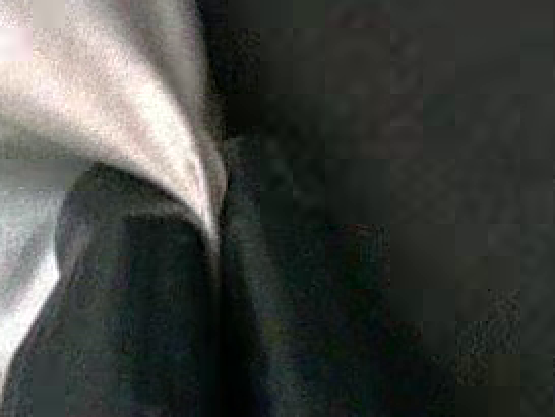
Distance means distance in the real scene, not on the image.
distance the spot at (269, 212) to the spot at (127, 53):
2.5 cm
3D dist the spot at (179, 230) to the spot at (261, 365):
1.5 cm
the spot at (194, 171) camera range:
8.2 cm
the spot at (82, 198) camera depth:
8.1 cm
